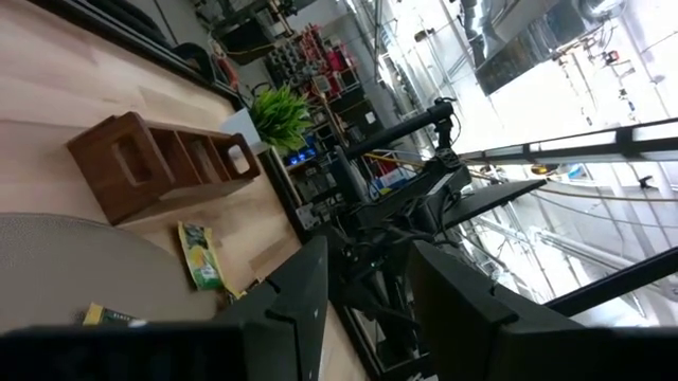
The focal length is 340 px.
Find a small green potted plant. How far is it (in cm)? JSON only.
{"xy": [279, 112], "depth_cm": 62.5}
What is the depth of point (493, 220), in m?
4.51
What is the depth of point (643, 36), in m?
2.67
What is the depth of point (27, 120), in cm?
26.0
